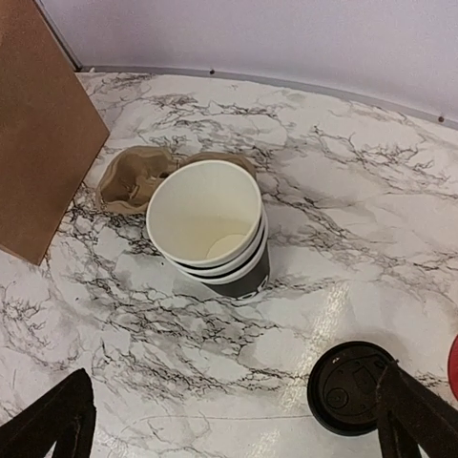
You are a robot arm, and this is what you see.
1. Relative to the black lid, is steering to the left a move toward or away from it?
away from
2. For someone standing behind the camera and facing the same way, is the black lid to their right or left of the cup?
right
